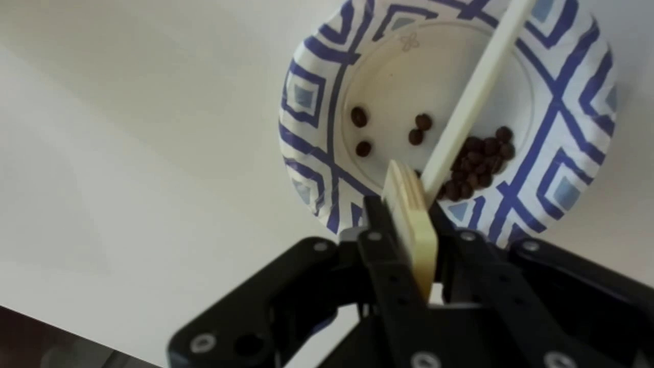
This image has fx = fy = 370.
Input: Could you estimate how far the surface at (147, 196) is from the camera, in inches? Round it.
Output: 10 in
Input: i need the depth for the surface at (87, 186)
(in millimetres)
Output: 257 mm
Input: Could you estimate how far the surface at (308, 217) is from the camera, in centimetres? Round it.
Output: 24 cm
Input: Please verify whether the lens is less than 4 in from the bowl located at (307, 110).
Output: no
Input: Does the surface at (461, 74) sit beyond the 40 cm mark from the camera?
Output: no
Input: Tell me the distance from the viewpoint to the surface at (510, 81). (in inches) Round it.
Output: 7 in
